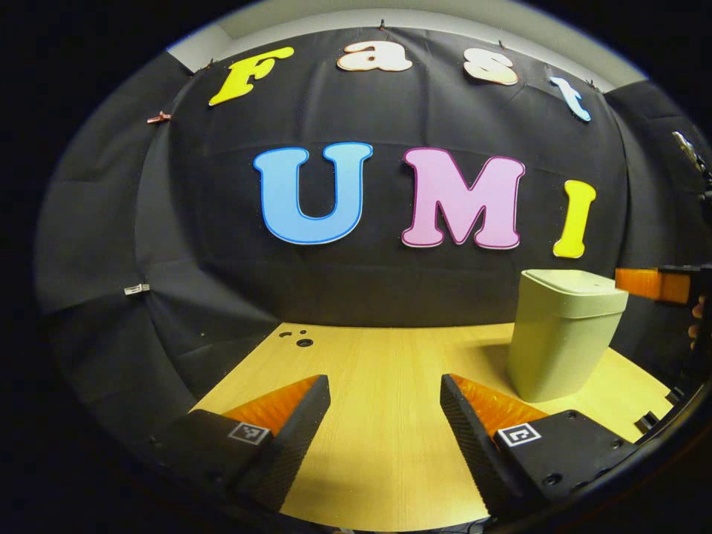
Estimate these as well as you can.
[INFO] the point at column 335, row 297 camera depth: 73.3 centimetres
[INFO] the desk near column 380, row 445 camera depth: 29.6 centimetres
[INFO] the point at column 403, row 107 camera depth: 51.5 centimetres
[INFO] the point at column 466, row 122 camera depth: 50.2 centimetres
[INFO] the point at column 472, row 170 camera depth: 54.5 centimetres
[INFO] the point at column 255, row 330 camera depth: 80.2 centimetres
